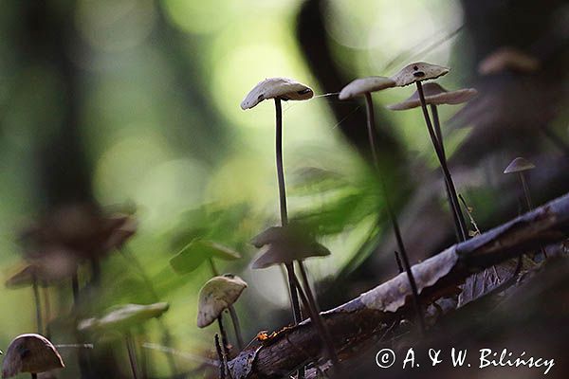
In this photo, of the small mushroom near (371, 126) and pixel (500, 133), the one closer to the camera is the small mushroom near (371, 126).
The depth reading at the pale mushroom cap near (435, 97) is 267 mm.
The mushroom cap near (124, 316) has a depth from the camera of 279 mm.
